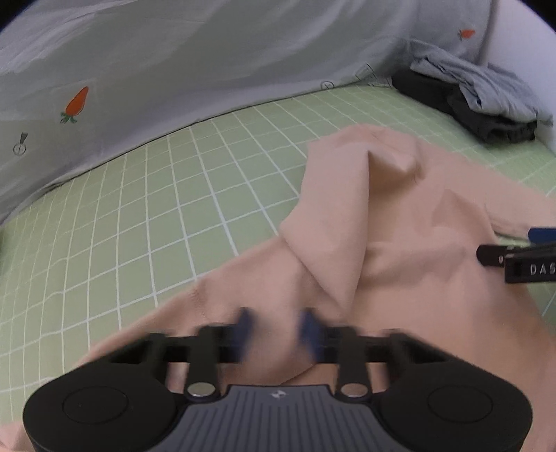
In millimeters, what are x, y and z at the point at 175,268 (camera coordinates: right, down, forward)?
(-88, 9, 210)

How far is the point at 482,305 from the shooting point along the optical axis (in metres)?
0.158

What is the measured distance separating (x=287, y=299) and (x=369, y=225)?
0.338ft

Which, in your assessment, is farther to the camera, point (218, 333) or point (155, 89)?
point (155, 89)

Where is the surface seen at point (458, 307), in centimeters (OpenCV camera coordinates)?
(13.8, 3.8, 16.1)

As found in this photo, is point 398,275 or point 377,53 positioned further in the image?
point 377,53

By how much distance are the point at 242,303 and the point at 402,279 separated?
4.67 inches

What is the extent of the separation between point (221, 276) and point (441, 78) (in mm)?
494

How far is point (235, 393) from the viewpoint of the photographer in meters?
0.063

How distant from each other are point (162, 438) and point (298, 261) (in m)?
0.141

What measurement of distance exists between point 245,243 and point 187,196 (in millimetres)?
100

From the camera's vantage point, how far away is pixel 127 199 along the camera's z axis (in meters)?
0.277

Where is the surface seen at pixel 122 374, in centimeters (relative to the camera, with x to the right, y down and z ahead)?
(-4.8, 3.6, 6.3)

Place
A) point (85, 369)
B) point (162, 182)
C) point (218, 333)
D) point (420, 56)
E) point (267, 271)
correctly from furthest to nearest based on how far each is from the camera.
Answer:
point (420, 56) > point (162, 182) > point (267, 271) > point (218, 333) > point (85, 369)

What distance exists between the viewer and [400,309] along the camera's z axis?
16.7 cm

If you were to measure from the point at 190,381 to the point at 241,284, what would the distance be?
10.3cm

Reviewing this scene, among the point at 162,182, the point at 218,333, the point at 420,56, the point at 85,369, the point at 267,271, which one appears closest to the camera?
the point at 85,369

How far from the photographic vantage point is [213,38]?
0.289 metres

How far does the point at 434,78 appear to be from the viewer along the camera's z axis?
1.087ft

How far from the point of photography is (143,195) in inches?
10.86

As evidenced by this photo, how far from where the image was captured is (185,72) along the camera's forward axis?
12.53 inches

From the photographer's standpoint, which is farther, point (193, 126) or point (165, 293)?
point (193, 126)

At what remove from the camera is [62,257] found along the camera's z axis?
23.2 cm
